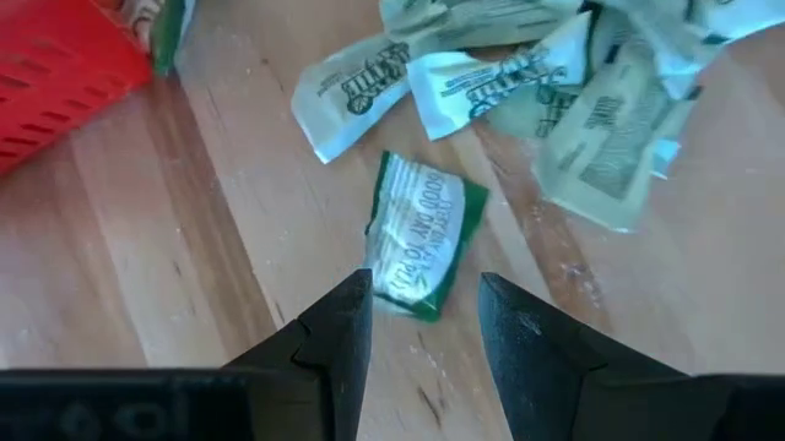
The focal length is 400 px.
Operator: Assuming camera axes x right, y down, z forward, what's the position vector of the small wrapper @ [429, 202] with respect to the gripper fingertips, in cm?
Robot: (0.1, -2.6, 2.4)
